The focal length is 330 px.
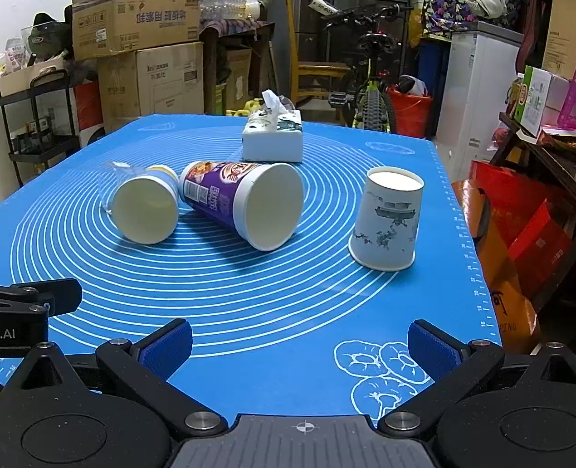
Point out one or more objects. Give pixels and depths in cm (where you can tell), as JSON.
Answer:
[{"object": "yellow-banded cup", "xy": [147, 202], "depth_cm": 30.5}, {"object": "blue mat", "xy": [260, 310], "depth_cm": 25.7}, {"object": "tissue box", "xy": [273, 135], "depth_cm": 47.9}, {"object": "clear plastic cup", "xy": [117, 179]}, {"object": "purple cup", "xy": [243, 202], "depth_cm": 27.9}]

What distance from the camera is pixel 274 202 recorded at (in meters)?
0.304

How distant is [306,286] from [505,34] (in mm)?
1436

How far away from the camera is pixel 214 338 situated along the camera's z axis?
0.761ft

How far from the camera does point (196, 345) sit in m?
0.225

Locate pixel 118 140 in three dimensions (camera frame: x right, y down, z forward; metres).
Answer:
(-0.347, -0.192, 0.616)

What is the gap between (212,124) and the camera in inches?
26.78

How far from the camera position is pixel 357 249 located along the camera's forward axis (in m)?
0.308

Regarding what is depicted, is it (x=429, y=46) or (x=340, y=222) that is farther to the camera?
(x=429, y=46)

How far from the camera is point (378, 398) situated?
192 mm

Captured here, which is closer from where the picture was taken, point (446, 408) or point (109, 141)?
point (446, 408)

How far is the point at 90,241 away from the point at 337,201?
0.291 meters

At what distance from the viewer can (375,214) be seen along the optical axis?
28.2 centimetres

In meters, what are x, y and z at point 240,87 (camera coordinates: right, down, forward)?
(-0.268, -0.810, 1.754)

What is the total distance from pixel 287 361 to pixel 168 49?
4.095ft

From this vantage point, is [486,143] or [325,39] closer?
[486,143]

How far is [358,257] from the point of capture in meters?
0.308

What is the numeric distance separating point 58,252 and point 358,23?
5.008 ft
